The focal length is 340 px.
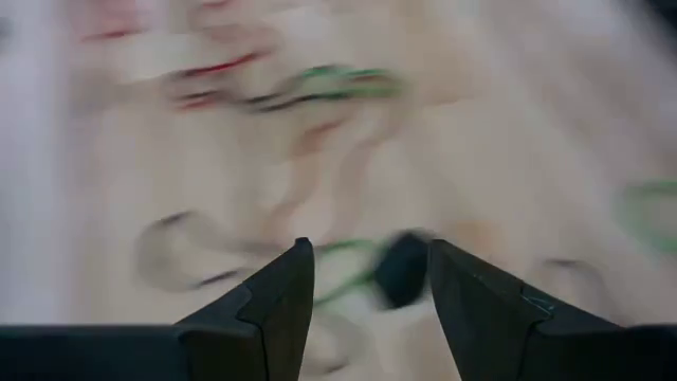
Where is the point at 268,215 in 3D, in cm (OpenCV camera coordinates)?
(-4.8, 1.4, 22.5)

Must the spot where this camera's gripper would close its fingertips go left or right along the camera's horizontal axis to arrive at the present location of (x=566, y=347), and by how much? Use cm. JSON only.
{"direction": "right", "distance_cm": 2.3}

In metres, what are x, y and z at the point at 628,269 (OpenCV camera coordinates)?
(0.178, 0.047, 0.210)

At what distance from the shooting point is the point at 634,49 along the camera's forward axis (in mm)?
290

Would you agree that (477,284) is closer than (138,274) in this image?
Yes

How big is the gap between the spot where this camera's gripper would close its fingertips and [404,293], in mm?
98

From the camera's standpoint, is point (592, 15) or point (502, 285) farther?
point (592, 15)

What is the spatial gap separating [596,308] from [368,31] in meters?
0.264

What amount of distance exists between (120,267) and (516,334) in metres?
0.226

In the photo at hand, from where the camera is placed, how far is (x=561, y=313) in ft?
0.199

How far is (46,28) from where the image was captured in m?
0.299

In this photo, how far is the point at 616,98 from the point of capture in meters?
0.267

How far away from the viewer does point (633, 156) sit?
245 millimetres

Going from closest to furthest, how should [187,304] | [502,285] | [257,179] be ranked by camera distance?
[502,285], [187,304], [257,179]

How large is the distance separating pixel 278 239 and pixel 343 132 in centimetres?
9.2

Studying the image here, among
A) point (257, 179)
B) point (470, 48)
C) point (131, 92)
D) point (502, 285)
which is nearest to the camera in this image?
point (502, 285)

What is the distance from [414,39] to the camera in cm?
29.4

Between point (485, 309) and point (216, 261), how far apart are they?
7.01 inches

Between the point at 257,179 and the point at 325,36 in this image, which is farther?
the point at 325,36

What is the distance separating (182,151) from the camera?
246 mm

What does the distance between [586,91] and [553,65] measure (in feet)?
0.111

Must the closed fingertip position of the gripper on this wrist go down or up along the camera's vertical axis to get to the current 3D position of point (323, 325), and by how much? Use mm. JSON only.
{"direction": "down", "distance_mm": 57}

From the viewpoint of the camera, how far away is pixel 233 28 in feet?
0.984

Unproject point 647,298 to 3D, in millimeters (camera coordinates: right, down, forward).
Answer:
(183, 63, 203)

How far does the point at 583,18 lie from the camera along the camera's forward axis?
30.7 centimetres

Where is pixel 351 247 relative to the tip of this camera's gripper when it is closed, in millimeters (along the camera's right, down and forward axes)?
(-4, 14, 107)

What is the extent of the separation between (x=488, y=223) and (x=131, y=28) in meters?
0.336
